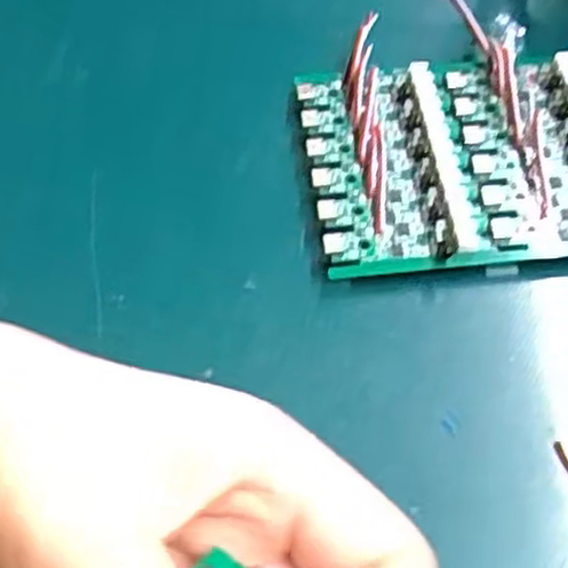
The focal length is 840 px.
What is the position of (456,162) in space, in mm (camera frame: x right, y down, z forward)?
(67, -46, 328)

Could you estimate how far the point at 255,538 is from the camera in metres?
0.172

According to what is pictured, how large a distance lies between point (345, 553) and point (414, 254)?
164mm

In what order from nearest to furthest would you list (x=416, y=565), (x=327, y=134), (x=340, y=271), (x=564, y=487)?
(x=416, y=565), (x=564, y=487), (x=340, y=271), (x=327, y=134)

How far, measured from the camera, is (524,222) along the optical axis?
0.316m

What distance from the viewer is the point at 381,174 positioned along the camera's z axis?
0.330 meters

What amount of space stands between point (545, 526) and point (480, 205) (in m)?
0.123

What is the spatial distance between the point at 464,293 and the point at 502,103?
0.290 ft

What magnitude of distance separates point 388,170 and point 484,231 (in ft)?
0.151

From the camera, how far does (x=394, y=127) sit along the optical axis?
34.3 cm

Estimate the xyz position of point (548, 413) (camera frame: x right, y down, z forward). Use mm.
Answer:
(90, 44, 282)

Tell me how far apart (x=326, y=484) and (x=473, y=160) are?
7.67 inches

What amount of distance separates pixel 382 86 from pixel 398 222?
7.1 cm

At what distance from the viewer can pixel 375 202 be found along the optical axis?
32.3 centimetres

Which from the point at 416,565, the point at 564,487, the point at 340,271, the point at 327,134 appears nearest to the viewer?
the point at 416,565

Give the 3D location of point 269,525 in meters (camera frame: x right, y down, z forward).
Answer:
(-0.003, 0.049, 0.168)

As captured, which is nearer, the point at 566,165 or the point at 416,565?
the point at 416,565

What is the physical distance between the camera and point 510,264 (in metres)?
0.314

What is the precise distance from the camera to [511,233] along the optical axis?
314 millimetres

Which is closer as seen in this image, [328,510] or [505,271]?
[328,510]

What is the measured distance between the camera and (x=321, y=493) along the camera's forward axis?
0.170m

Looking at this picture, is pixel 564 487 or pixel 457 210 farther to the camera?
pixel 457 210

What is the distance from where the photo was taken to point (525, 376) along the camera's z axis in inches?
11.40
